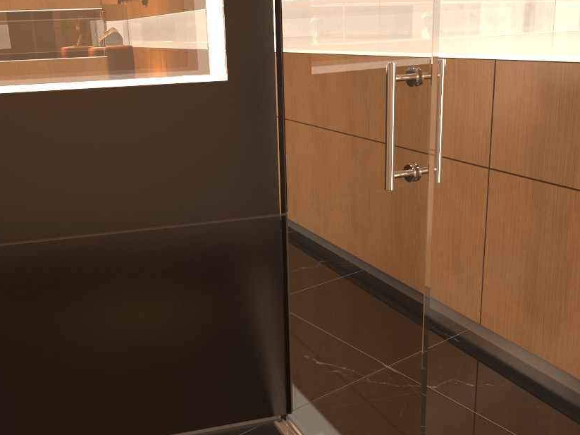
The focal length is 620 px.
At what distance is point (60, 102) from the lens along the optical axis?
2076mm

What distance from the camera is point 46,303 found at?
7.38 ft

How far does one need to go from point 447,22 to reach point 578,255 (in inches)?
51.5

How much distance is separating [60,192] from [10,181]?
6.5 inches

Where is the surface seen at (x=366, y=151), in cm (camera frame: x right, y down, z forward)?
(22, -19, 179)

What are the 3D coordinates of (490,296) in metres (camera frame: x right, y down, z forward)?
(1.01, 0.40, 3.21)

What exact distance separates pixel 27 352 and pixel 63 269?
0.34m

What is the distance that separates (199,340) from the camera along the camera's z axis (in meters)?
2.46

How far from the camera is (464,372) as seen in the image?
306cm

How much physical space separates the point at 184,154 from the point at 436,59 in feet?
3.47

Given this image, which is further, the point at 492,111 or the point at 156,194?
the point at 492,111

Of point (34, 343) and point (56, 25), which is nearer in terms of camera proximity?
point (56, 25)

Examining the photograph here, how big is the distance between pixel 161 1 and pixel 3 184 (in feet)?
2.70

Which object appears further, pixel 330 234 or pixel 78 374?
pixel 78 374

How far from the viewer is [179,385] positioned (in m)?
2.49

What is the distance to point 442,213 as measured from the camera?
11.3ft

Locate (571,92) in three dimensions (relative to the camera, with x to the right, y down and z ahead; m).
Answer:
(1.15, -0.51, 2.59)

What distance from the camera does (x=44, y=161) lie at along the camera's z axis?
6.93 ft

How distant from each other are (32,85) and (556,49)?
206cm

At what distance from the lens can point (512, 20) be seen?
2.80m

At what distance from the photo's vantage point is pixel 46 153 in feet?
6.91

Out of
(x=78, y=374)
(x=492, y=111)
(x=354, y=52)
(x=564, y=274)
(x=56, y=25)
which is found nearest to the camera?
(x=354, y=52)

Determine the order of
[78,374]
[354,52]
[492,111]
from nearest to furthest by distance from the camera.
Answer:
[354,52], [78,374], [492,111]
